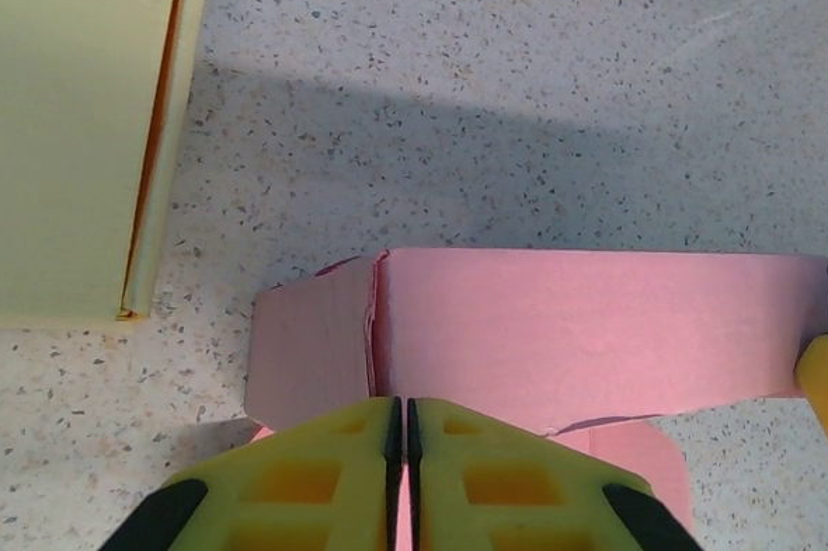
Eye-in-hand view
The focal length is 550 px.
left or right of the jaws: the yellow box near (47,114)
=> left
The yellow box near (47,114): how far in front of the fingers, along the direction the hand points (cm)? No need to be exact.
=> 6cm
